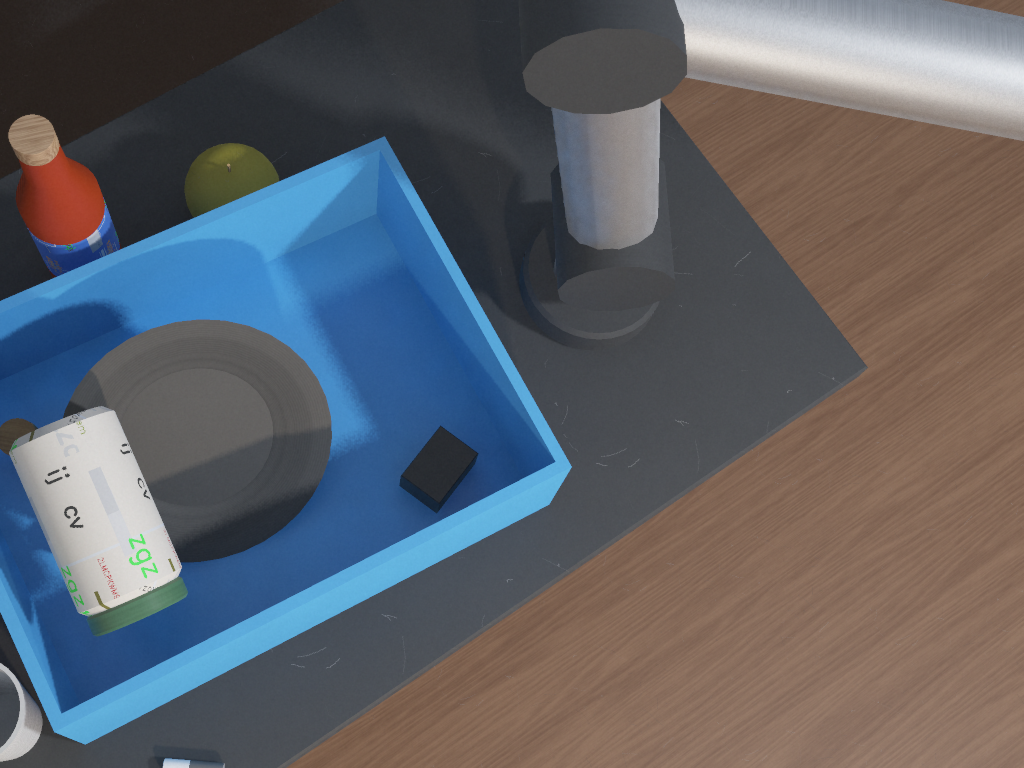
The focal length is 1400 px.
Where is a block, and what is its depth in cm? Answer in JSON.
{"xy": [438, 469], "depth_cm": 110.3}
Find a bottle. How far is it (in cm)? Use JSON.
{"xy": [59, 200], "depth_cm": 99.9}
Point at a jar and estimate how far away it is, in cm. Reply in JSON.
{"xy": [99, 519], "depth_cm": 94.0}
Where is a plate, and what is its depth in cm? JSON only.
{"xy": [216, 430], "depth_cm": 106.1}
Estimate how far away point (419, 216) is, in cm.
107.9
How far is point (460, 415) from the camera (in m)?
1.155
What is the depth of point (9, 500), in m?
1.092
